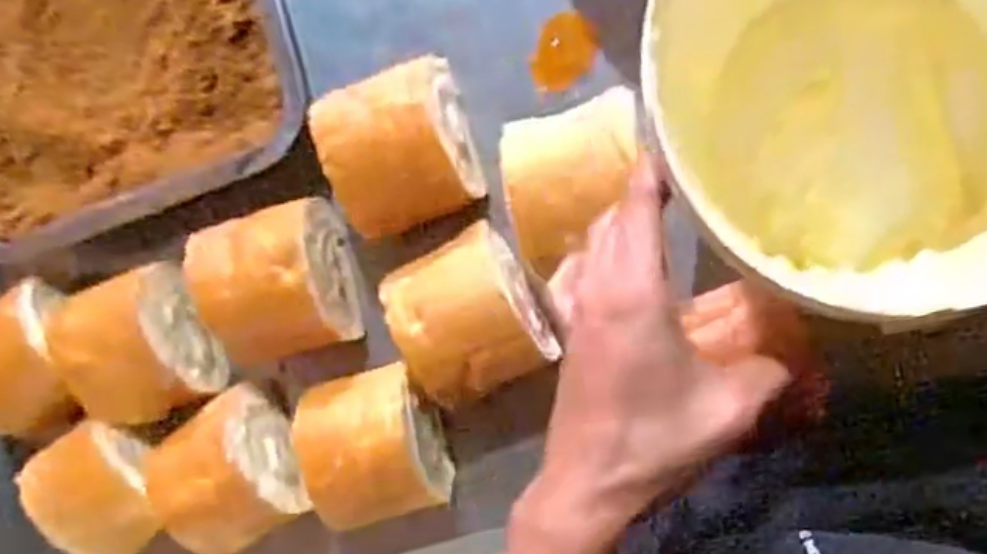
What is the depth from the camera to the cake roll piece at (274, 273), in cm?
54.8
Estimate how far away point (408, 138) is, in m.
0.494
